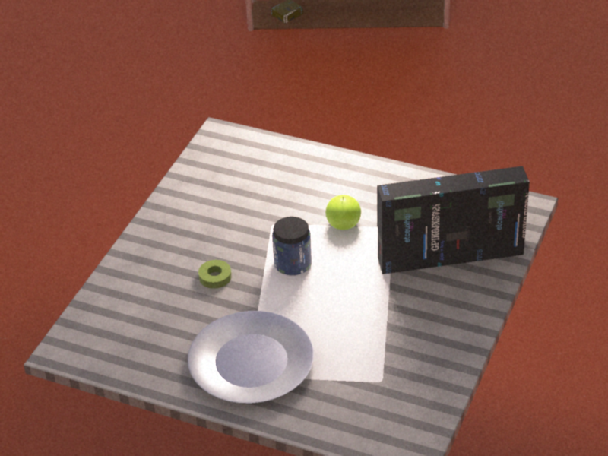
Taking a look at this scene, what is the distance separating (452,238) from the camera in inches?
125.02

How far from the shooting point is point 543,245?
4312mm

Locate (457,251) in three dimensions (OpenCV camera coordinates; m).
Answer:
(0.329, 0.051, 3.205)

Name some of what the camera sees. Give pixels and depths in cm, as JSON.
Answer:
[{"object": "plate", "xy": [251, 356], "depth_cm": 304.3}, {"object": "box", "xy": [451, 220], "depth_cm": 314.1}]

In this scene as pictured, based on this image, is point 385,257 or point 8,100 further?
point 8,100

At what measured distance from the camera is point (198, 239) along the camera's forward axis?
332.0cm

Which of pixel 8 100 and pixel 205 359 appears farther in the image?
pixel 8 100

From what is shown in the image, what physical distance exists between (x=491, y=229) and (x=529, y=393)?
2.805ft

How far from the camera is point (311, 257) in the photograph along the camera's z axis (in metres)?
3.22

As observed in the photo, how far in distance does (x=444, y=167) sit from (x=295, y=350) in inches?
65.62

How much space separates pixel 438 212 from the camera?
3.12 m

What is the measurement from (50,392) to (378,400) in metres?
1.30

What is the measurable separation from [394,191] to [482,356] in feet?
1.26

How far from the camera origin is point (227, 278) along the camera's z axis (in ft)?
10.51

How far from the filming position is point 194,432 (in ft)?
12.58

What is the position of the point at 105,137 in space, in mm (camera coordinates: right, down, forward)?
(-633, -289, 4765)

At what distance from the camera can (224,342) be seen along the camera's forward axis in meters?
3.08

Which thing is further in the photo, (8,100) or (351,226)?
(8,100)
